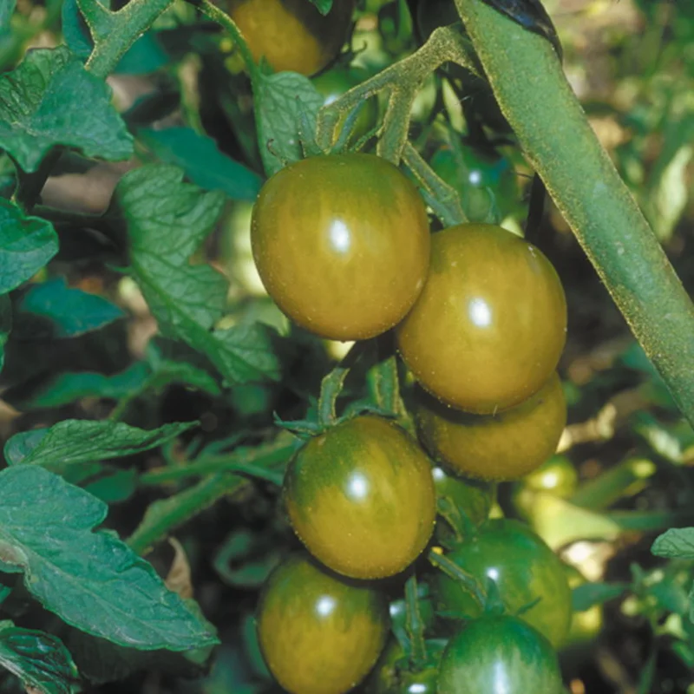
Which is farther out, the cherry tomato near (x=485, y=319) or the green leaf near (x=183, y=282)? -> The green leaf.
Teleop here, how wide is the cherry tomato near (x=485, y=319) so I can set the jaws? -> 1.1 inches.
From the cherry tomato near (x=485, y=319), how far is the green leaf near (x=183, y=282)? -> 3.2 inches.
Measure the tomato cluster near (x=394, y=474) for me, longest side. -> 4.9 inches.
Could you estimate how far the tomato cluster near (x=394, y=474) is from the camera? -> 11.3 inches.
